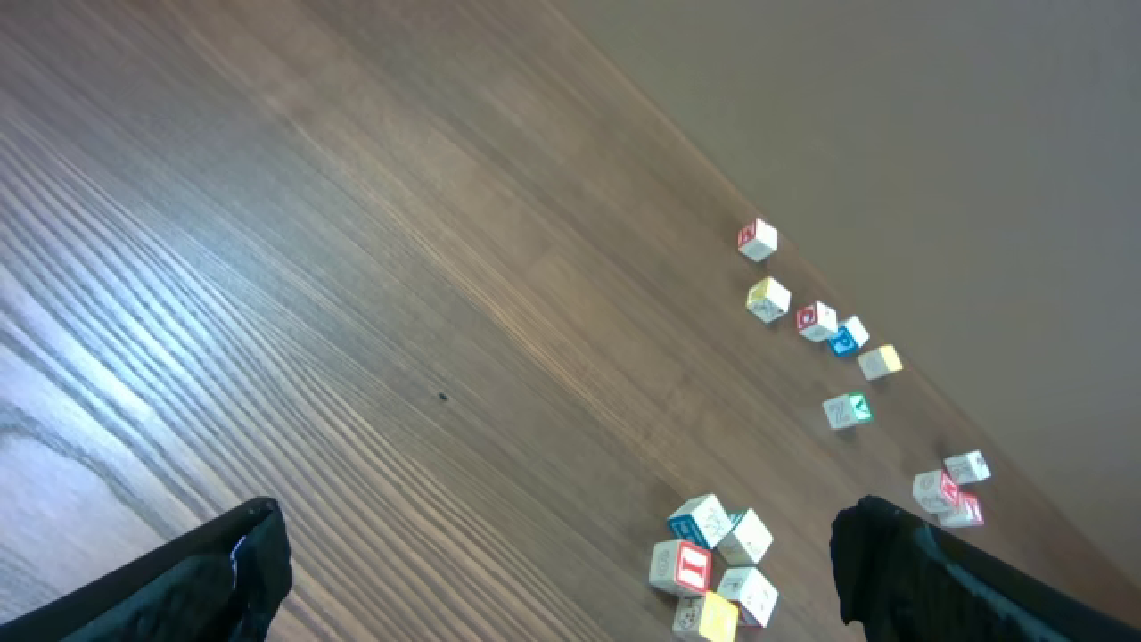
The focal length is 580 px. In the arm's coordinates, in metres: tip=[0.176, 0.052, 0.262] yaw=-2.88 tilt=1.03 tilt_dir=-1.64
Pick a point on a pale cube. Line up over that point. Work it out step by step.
Pale cube: at (699, 523)
Going straight down, the gripper lands at: (320, 596)
Gap right in the image: about 0.244 m
Gap up in the image: about 0.055 m
Image right, in the arm's axes = (cos(yaw), sin(yaw)) = (cos(-2.88), sin(-2.88)) = (-0.966, -0.259)
Image up, in the arm's axes = (-sin(yaw), cos(yaw)) = (0.259, -0.966)
Move = gap right * image right + gap up * image up = 0.244 * (-0.966, -0.259) + 0.055 * (0.259, -0.966) = (-0.221, -0.116) m
Goal = tip + move = (0.176, 0.052) + (-0.221, -0.116) = (-0.045, -0.064) m
Length of the move = sqrt((-0.221)^2 + (-0.116)^2) = 0.250 m
Lined up already (within 0.02 m)? 0.250 >= 0.02, so no
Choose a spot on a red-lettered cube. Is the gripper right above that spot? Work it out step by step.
Red-lettered cube: at (683, 560)
Going straight down, the gripper lands at: (320, 596)
Gap right in the image: about 0.227 m
Gap up in the image: about 0.028 m
Image right, in the arm's axes = (cos(yaw), sin(yaw)) = (cos(-2.88), sin(-2.88)) = (-0.966, -0.259)
Image up, in the arm's axes = (-sin(yaw), cos(yaw)) = (0.259, -0.966)
Move = gap right * image right + gap up * image up = 0.227 * (-0.966, -0.259) + 0.028 * (0.259, -0.966) = (-0.212, -0.086) m
Goal = tip + move = (0.176, 0.052) + (-0.212, -0.086) = (-0.036, -0.034) m
Length of the move = sqrt((-0.212)^2 + (-0.086)^2) = 0.229 m
Lined up (within 0.02 m)? 0.229 >= 0.02, so no
